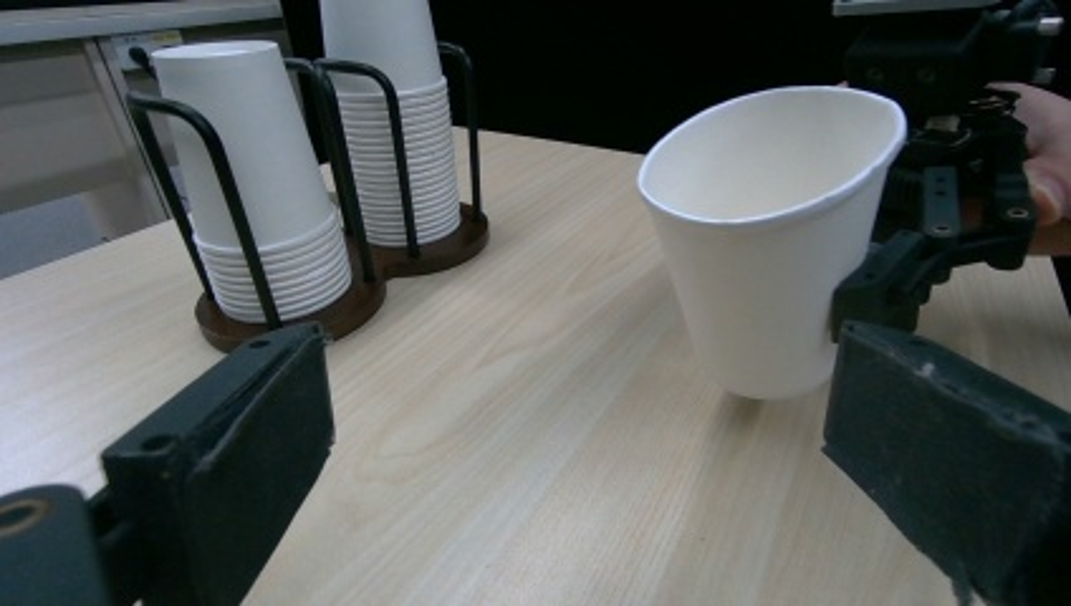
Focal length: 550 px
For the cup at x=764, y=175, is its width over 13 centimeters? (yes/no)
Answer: No.
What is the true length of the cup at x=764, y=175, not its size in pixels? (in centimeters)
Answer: A ruler laid along the cup at x=764, y=175 would read about 10.2 centimeters.
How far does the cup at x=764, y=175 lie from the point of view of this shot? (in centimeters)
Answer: The cup at x=764, y=175 appears at a camera distance of 20.0 centimeters.
